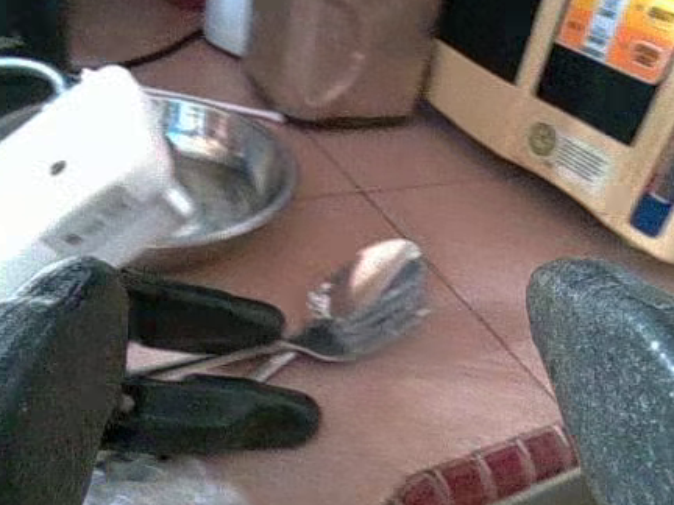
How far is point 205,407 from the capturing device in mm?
193

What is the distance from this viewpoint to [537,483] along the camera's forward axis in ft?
0.792

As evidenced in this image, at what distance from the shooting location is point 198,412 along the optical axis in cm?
19.1

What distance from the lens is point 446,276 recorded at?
1.067ft

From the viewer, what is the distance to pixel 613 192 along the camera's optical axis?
1.115 ft

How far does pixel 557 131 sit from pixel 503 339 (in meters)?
0.139

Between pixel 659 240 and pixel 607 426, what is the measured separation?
10.95 inches

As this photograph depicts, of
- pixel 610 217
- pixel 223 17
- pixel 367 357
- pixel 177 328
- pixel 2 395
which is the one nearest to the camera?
pixel 2 395

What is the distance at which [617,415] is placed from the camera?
3.08 inches

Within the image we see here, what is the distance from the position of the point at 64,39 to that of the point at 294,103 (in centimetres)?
15.3

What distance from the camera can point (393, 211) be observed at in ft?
1.208

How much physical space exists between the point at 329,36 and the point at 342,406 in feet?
0.822

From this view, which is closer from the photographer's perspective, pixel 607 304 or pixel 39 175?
pixel 607 304

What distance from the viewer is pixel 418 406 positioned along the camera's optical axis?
0.826 feet

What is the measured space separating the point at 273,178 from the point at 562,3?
0.186 meters

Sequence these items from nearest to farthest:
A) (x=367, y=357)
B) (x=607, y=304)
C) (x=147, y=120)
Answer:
(x=607, y=304) → (x=147, y=120) → (x=367, y=357)

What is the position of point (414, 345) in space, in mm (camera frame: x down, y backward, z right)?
(41, -280, 34)

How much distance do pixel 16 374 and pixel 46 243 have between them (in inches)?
3.66

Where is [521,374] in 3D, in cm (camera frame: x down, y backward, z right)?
(5.4, -27.7, 8.1)

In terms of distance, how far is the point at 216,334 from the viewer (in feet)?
0.795

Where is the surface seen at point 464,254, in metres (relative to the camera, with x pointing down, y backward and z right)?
(0.001, -0.344, 0.069)

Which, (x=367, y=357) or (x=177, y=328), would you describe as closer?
(x=177, y=328)

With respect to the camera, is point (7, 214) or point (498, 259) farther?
point (498, 259)
